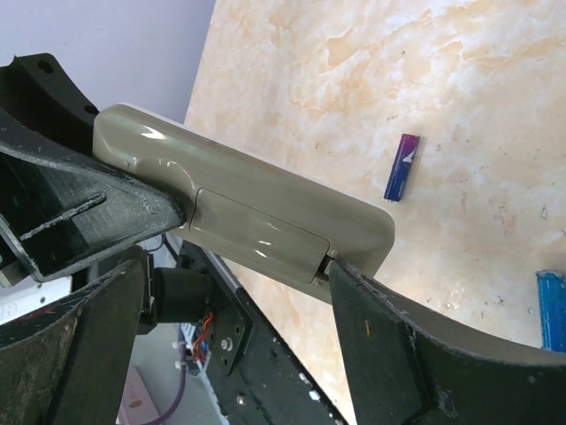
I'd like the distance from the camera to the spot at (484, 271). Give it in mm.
Approx. 210 mm
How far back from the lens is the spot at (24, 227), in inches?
Approx. 6.3 in
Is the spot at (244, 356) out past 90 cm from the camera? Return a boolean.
False
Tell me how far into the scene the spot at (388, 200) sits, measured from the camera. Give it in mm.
Approx. 265 mm
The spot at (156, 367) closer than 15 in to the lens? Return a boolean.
False
